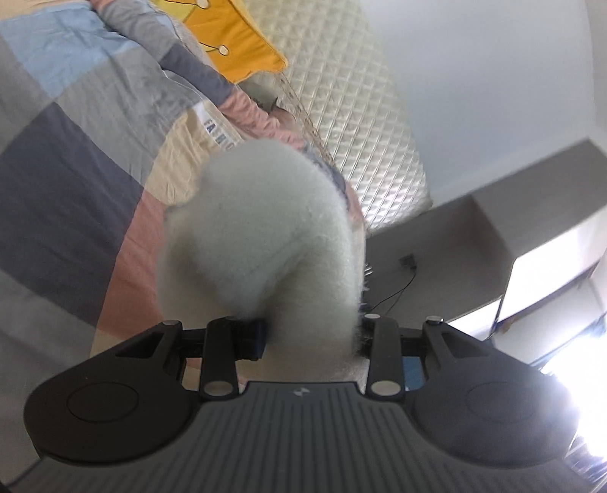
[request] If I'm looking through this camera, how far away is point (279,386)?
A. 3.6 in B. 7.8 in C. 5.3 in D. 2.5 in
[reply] D
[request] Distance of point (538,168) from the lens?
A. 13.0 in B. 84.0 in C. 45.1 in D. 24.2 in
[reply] C
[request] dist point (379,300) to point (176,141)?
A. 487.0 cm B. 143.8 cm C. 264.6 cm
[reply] B
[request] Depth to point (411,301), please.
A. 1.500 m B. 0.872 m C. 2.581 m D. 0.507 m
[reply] A
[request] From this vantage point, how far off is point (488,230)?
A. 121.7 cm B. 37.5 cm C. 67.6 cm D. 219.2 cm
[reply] A
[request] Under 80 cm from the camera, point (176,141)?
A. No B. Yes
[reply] B
